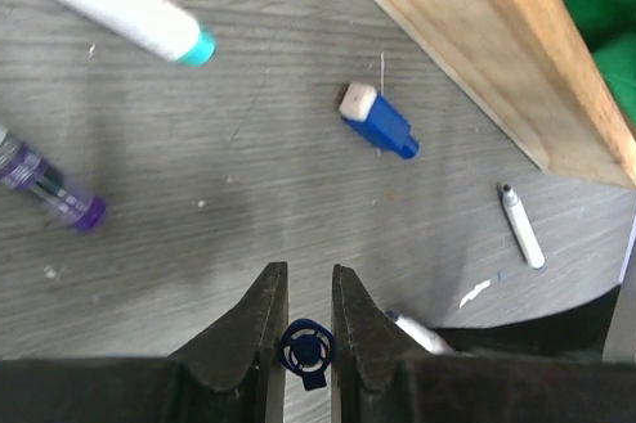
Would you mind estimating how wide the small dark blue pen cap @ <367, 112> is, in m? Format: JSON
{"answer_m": 0.015}
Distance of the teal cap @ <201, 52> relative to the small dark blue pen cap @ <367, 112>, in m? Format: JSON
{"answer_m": 0.065}
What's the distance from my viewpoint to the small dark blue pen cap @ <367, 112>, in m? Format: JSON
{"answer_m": 0.172}
